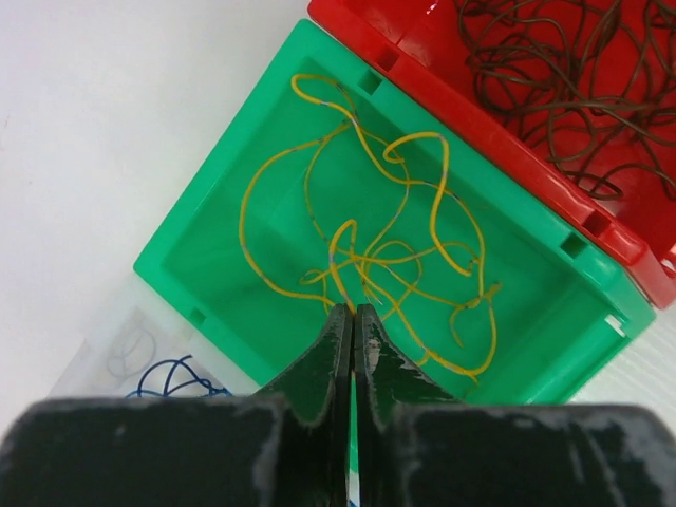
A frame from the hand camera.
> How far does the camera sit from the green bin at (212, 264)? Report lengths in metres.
~0.207 metres
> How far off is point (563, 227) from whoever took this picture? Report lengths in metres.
~0.147 metres
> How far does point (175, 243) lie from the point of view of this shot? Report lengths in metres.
~0.184 metres
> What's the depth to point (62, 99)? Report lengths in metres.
~0.284 metres
